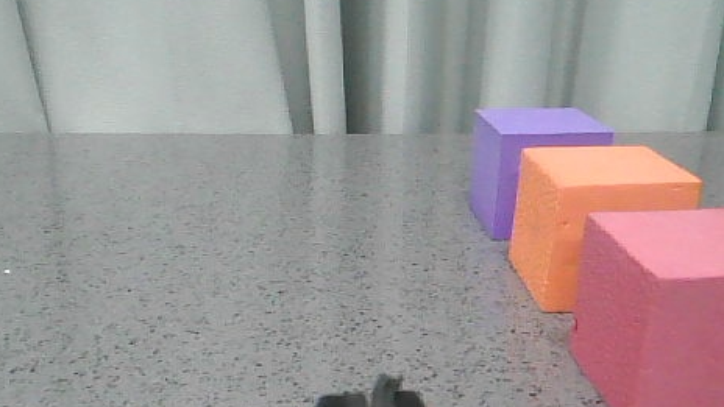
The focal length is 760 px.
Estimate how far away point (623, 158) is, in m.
0.353
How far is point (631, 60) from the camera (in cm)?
64.1
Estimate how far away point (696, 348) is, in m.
0.244
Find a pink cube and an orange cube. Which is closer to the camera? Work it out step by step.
Pink cube: pixel (699, 312), depth ~ 23.9 cm
Orange cube: pixel (568, 183), depth ~ 32.0 cm
Comparison: 23.9 < 32.0
Closer: pink cube
